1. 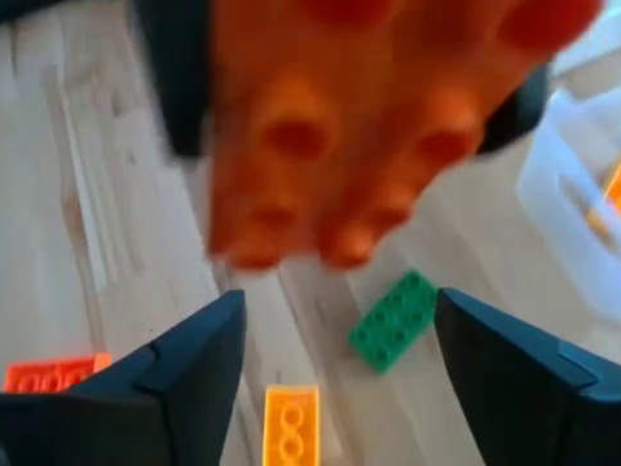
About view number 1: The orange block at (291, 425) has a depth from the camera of 24.4 centimetres.
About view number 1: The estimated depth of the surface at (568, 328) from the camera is 26.8 centimetres.
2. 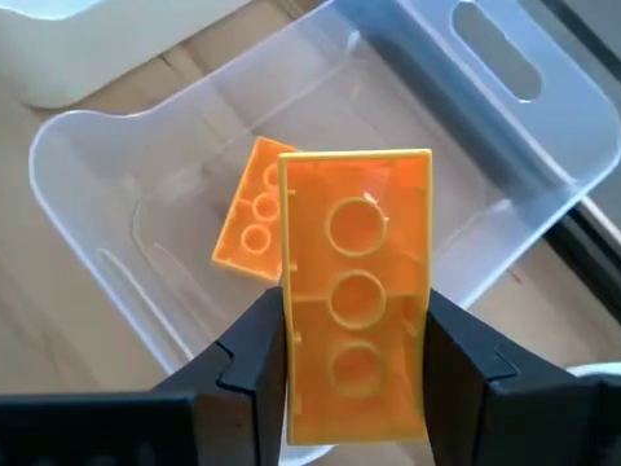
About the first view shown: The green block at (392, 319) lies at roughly 26.1 centimetres from the camera.
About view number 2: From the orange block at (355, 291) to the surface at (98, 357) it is 15.9 centimetres.
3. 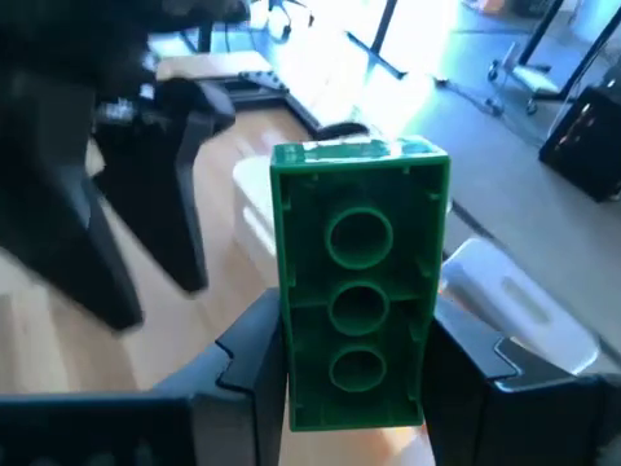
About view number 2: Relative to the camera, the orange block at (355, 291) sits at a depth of 8.9 centimetres.
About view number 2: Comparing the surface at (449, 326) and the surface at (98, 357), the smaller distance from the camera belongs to the surface at (449, 326).
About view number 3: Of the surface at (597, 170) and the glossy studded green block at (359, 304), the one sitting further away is the surface at (597, 170).
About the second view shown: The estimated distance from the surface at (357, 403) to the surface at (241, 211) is 12.4 centimetres.
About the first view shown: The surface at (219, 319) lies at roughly 8.5 centimetres from the camera.
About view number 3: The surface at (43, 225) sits 11.9 centimetres from the camera.
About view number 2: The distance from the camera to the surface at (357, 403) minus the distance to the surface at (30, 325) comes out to -10.4 centimetres.
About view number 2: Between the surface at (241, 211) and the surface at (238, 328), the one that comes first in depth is the surface at (238, 328).
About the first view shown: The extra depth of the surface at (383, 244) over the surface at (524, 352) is 23.1 centimetres.
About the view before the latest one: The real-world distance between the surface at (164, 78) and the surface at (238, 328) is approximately 19.8 centimetres.
